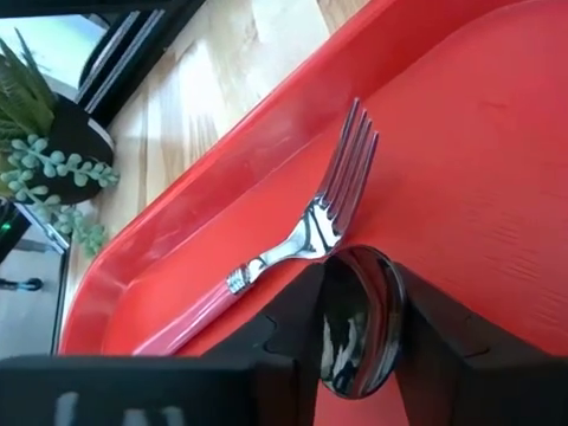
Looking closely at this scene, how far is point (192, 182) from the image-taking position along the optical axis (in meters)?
0.207

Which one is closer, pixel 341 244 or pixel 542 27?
pixel 542 27

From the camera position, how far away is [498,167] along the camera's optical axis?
11.0 centimetres

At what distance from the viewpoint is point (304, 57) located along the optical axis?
19.6 cm

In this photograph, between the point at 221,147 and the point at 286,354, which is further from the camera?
the point at 221,147

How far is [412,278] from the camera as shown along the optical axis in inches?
3.56

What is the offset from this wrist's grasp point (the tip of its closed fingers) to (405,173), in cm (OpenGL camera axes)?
(2.3, 3.3, -2.7)

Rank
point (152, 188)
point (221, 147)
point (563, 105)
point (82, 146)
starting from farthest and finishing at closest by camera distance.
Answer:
point (82, 146)
point (152, 188)
point (221, 147)
point (563, 105)

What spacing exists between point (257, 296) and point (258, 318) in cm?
10.6

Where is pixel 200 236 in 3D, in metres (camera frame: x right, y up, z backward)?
(-0.047, -0.013, -0.224)

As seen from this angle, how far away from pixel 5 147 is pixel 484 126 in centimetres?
35.1

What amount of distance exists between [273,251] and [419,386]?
9.7cm

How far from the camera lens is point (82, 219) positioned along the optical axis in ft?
1.115

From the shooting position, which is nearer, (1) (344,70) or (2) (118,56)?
(1) (344,70)

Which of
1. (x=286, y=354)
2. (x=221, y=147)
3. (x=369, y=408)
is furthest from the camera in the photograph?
(x=221, y=147)

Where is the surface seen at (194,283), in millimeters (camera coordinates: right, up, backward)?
(-49, -39, -215)

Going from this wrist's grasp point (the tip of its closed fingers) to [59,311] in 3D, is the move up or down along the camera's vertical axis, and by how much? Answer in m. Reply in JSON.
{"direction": "down", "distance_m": 0.069}

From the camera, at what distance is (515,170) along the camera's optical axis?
0.349 ft

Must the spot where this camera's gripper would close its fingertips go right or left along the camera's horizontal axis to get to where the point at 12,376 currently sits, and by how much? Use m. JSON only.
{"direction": "left", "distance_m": 0.045}

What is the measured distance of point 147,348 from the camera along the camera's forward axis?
0.219m

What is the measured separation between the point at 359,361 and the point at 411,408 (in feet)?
0.049

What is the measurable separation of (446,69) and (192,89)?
0.206 m

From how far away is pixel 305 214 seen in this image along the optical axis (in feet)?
0.510

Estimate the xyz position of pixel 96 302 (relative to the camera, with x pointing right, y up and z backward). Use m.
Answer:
(-0.128, -0.061, -0.273)

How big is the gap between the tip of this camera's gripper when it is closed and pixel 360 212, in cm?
4.3

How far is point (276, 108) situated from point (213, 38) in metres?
0.148

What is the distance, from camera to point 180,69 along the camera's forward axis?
31.8 centimetres
